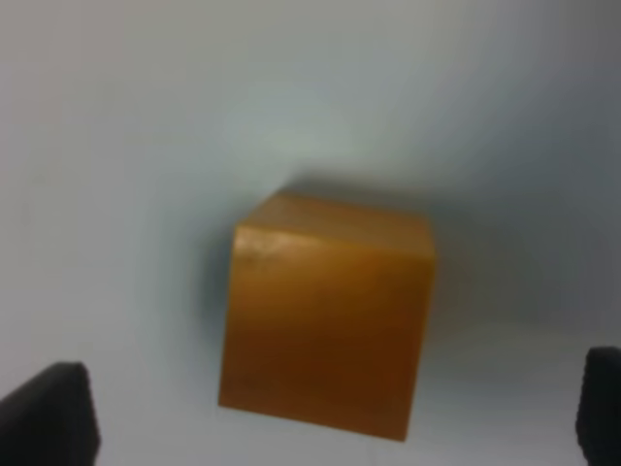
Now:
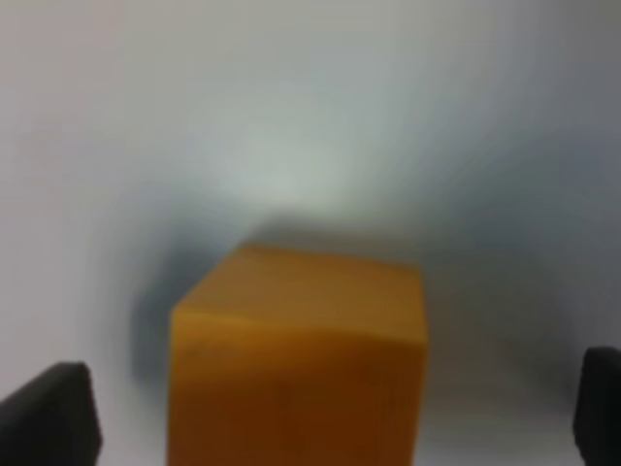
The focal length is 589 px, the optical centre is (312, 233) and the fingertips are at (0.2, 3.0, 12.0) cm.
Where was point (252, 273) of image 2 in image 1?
[288, 212]
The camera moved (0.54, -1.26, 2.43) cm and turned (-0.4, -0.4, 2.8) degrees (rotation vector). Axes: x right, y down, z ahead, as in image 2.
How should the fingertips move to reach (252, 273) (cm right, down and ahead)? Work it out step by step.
Match in image 1: (288, 212)
Lens distortion: small
With the camera's turn undone = (288, 212) rotated by (0.4, 0.4, -2.8) degrees = (291, 209)
Shift in y = 209 − 273 = -64 px
Pixels from centre = 209 − 233 = -24 px
Depth = (focal length × move down − pixels from centre × move ahead) ÷ shift = (589 × (-1.26) − (-24) × 2.43) ÷ (-64) = (-742.14 − (-58.32)) ÷ (-64) = -683.82 ÷ (-64) = 10.7 cm
Right of the camera = (x − centre x) × depth ÷ focal length = (252 − 312) × 10.7 ÷ 589 = -1.1 cm
Down from the camera = (y − centre y) × depth ÷ focal length = (273 − 233) × 10.7 ÷ 589 = 0.7 cm
From the fingertips = (right, down, depth) − fingertips = (-1.1, 0.7, 10.7) − (0.2, 3.0, 12.0) = (-1.3, -2.3, -1.3) cm
Between the fingers? no
